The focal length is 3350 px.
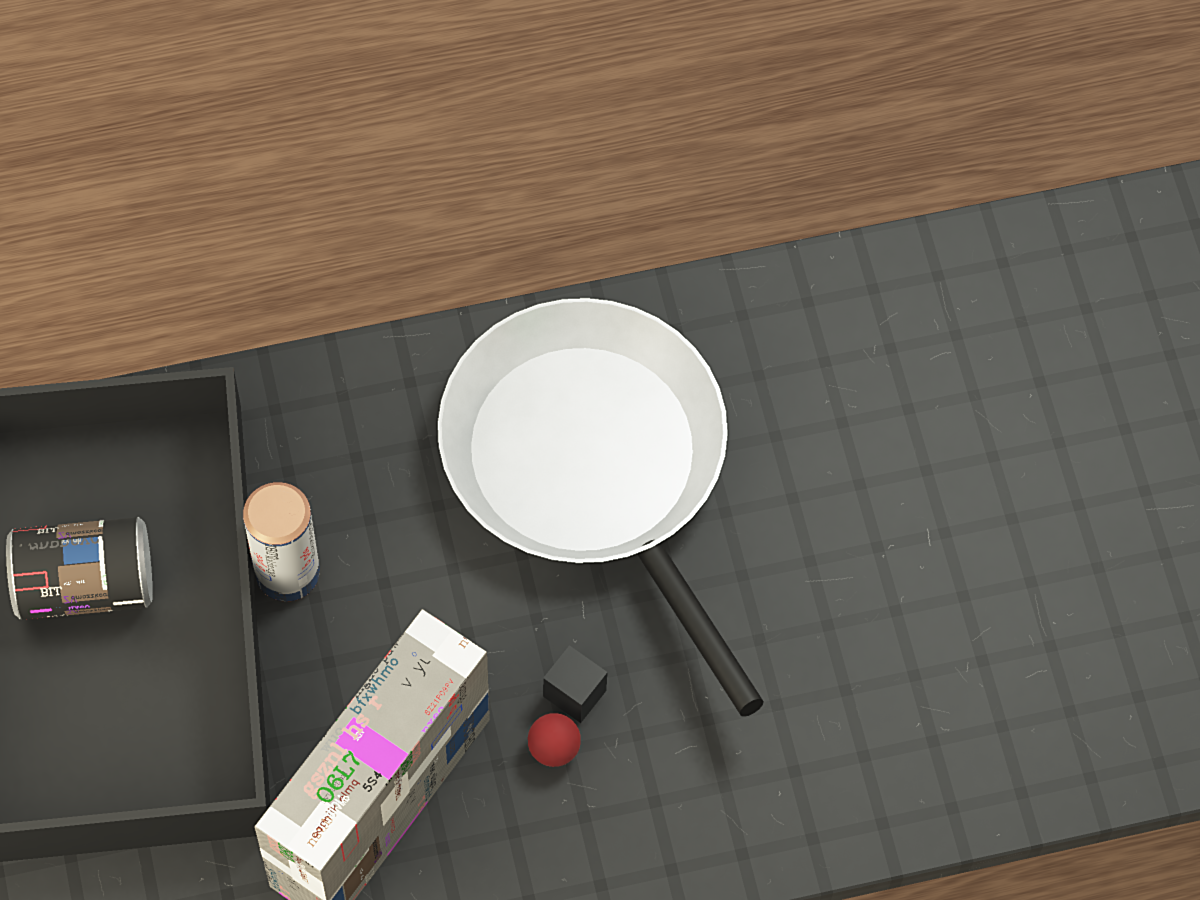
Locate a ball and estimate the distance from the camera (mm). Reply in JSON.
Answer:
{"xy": [554, 740], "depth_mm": 2674}

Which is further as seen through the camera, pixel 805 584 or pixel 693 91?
pixel 693 91

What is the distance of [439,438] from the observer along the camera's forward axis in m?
2.774

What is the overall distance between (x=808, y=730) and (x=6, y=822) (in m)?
0.649

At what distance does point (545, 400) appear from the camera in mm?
2835

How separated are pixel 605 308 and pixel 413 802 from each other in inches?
18.23

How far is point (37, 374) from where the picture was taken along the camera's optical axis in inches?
142.82

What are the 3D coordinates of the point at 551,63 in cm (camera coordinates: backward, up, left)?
(-379.5, 43.8, 5.5)

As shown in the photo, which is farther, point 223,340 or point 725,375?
point 223,340

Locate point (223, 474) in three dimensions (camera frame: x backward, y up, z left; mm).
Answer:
(-2804, -20, 315)

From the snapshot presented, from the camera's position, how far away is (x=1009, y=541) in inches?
110.05

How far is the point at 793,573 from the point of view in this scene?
2.780m

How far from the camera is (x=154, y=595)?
9.052ft

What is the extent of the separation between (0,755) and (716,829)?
58.0cm

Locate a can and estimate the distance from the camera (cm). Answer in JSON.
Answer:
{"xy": [282, 541], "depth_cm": 264.2}

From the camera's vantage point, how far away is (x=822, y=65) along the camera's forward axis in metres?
3.800

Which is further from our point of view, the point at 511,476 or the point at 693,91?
the point at 693,91

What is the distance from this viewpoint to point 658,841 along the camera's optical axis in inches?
105.73

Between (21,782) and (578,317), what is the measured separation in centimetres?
60.3
